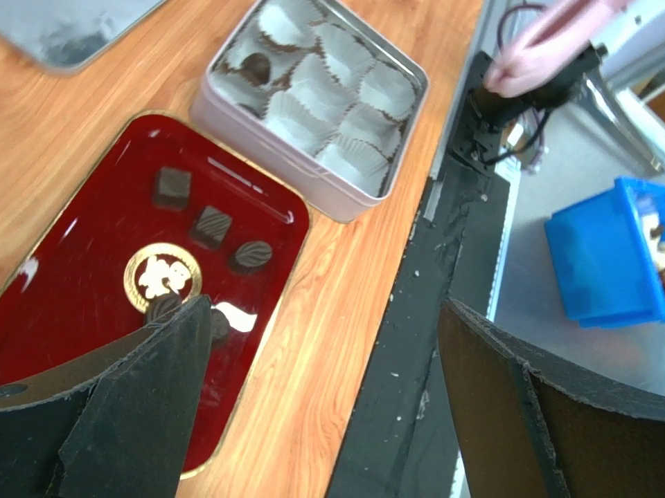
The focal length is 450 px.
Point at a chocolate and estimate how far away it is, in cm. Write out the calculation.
Position in the image: (173, 178)
Opposite edges: (169, 207), (175, 168)
Size in the image = sqrt((175 - 169)^2 + (207 - 168)^2) = 39 px
Real size: about 3.0 cm
Depth = focal length * real size / size in the image = 450 * 3.0 / 39 = 34.6 cm
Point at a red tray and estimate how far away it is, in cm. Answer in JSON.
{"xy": [62, 310], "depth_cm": 29.8}
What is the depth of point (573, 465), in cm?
6.7
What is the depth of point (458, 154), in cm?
53.3
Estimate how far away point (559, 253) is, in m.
0.558
